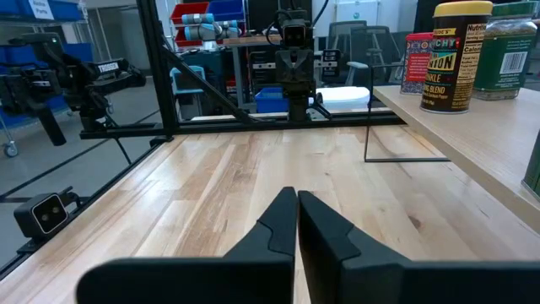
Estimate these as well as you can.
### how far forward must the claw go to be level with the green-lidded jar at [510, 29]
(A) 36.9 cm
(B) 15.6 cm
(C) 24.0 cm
C

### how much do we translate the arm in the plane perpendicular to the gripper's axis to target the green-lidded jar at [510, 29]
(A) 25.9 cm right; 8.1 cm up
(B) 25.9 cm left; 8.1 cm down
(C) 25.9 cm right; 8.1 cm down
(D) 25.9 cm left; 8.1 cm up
A

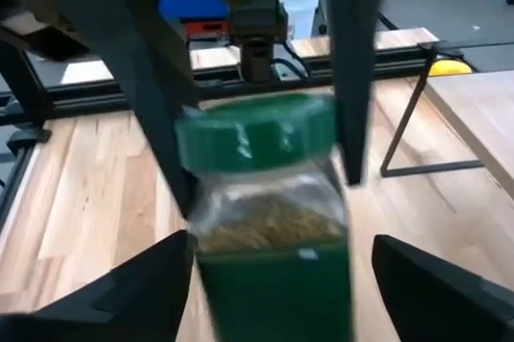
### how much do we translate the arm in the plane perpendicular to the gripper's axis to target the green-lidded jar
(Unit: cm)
0.7 cm left; 1.9 cm up.

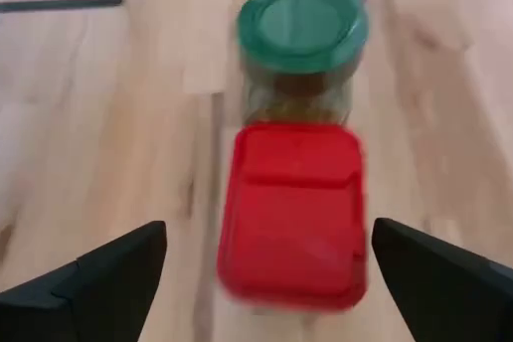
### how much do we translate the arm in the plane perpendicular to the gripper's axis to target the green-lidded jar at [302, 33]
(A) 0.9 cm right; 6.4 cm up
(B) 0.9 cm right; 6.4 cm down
A

